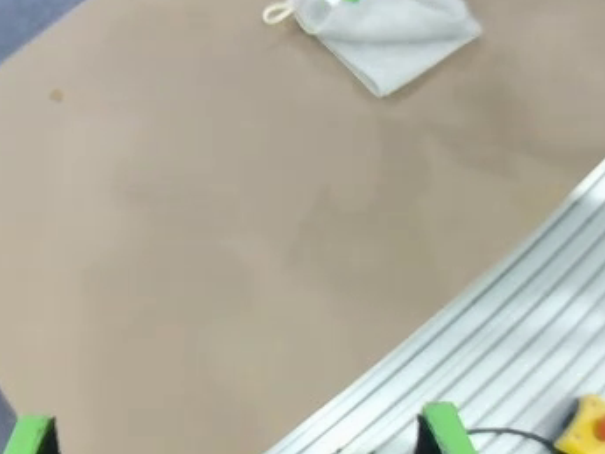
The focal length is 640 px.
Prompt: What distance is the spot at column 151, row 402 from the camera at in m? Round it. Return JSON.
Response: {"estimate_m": 0.65}

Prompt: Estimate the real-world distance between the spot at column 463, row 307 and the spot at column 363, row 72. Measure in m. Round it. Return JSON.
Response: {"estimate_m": 0.32}

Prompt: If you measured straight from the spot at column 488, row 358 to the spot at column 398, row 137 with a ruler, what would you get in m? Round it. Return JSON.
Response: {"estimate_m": 0.30}

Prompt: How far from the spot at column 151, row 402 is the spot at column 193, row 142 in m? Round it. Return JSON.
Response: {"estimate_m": 0.30}

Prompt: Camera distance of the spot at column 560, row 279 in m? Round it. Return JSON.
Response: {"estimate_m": 0.81}

